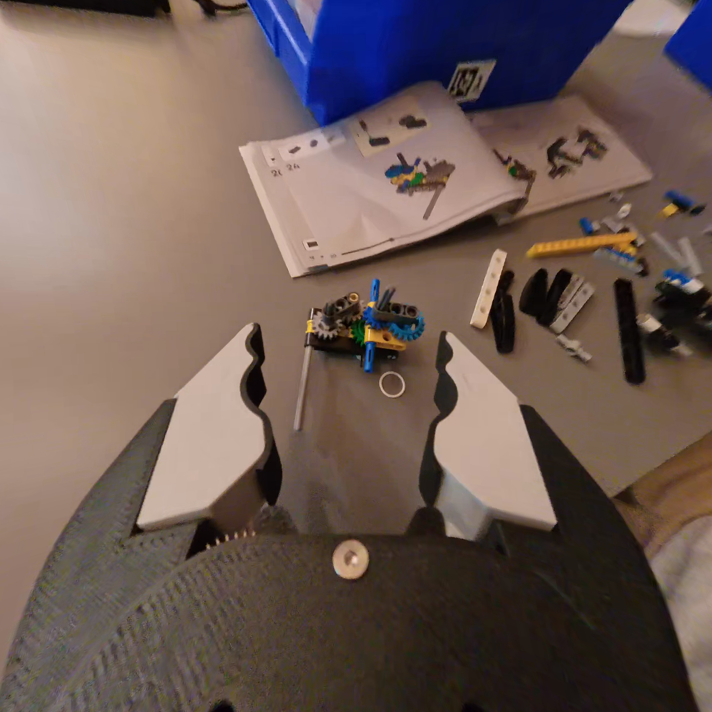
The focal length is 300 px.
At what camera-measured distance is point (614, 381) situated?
0.684 feet

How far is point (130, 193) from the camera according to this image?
0.203 meters

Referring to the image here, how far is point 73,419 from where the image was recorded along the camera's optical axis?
0.496 feet

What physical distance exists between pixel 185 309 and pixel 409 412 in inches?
5.86

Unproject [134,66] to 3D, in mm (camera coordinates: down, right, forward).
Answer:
(-238, -183, 246)

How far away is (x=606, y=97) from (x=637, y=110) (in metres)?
0.039

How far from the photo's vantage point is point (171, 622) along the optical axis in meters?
0.043

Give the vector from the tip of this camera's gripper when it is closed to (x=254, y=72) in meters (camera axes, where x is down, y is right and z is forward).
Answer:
(-0.239, -0.091, 0.114)

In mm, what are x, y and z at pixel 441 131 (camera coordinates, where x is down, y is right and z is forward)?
(-174, 67, 231)

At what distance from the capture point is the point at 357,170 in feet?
0.756

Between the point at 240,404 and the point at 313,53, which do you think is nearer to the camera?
the point at 240,404

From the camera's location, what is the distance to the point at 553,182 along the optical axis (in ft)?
0.884

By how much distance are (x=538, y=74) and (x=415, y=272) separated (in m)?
0.247

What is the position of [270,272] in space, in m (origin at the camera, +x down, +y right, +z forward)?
(-0.056, -0.057, 0.199)

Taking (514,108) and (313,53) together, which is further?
(514,108)

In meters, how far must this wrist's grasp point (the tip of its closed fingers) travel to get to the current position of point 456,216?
0.130

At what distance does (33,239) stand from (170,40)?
226 millimetres

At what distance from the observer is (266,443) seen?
75mm

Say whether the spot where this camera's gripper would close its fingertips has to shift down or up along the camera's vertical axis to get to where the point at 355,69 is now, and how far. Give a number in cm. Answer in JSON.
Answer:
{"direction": "up", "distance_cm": 18.9}

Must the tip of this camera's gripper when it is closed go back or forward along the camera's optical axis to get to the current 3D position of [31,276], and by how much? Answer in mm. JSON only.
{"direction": "forward", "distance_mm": 21}

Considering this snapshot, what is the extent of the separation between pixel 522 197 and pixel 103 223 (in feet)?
0.948

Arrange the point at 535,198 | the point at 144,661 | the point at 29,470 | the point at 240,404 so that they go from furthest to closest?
the point at 535,198
the point at 29,470
the point at 240,404
the point at 144,661

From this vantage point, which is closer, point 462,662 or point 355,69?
point 462,662

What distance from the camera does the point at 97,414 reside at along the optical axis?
0.154 m

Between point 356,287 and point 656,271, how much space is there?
26.1 cm

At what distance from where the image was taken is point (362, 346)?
17.1cm

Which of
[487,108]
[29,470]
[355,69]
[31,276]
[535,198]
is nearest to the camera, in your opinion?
[29,470]
